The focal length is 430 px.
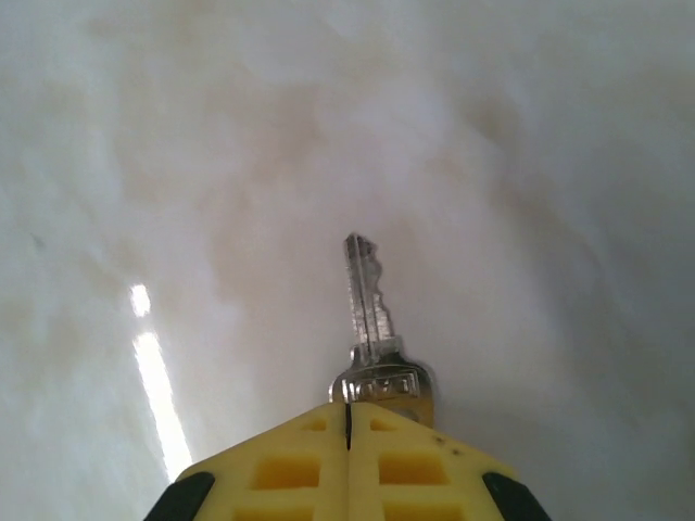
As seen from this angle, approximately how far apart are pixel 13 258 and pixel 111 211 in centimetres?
2.8

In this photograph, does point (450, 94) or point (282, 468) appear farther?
point (450, 94)

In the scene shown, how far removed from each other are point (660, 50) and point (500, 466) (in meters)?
0.122

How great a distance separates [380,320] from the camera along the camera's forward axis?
0.106 metres

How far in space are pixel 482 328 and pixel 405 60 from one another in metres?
0.076

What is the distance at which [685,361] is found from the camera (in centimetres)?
10.3

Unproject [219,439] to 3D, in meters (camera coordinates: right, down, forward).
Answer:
(-0.031, 0.042, 0.103)

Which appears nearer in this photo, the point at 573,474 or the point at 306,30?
the point at 573,474

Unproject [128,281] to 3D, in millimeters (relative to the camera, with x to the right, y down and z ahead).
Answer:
(-57, 4, 110)

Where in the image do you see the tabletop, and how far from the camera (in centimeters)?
(543, 163), 11.2 centimeters

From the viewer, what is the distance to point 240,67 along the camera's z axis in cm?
11.9

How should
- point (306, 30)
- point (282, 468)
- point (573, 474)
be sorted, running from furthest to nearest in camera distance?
point (306, 30) → point (573, 474) → point (282, 468)

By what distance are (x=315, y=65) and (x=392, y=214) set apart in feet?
0.158

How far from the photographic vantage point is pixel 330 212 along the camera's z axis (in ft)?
0.366

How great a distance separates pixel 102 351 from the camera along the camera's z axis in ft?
0.352

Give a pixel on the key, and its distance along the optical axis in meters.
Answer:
(367, 315), 0.107 meters

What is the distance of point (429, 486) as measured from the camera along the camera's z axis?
60mm

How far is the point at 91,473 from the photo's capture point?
0.335 feet

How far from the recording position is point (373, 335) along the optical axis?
0.106 m
